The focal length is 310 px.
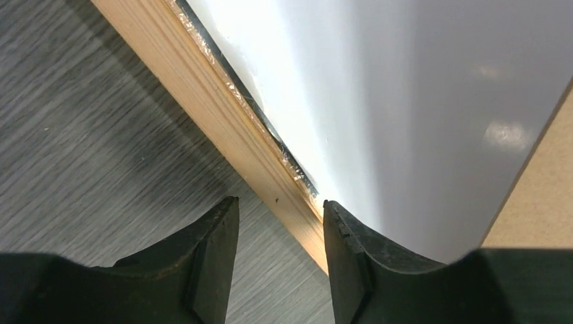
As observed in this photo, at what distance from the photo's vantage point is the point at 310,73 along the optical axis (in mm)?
132

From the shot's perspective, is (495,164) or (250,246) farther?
(495,164)

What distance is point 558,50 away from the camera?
183mm

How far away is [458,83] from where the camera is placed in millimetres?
167

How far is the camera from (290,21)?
119 mm

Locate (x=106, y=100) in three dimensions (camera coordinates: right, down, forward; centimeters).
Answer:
(-6.6, -2.3, 11.4)

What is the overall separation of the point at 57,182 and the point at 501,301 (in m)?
0.143

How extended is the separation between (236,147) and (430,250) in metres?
0.175

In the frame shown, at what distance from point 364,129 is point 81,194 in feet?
0.426

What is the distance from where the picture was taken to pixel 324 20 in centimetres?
12.4

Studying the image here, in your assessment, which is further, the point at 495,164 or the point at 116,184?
the point at 495,164

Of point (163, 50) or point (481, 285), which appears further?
point (163, 50)

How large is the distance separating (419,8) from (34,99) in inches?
6.19

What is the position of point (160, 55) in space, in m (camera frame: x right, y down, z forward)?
(-0.038, -0.032, 0.094)

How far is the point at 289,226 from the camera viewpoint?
0.147 meters

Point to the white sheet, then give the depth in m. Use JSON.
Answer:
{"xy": [383, 97], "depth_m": 0.153}

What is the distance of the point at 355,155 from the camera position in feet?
0.530

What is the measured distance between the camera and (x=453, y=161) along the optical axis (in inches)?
7.57
